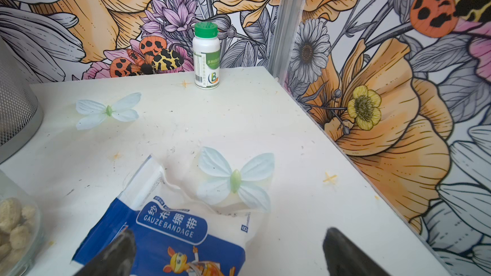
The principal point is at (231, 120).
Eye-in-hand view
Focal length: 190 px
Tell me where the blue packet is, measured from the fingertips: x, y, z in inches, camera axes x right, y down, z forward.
-1.2, 1.2, 2.1
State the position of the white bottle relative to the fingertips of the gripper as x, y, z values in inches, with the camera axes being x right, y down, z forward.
-1.7, -7.6, 9.3
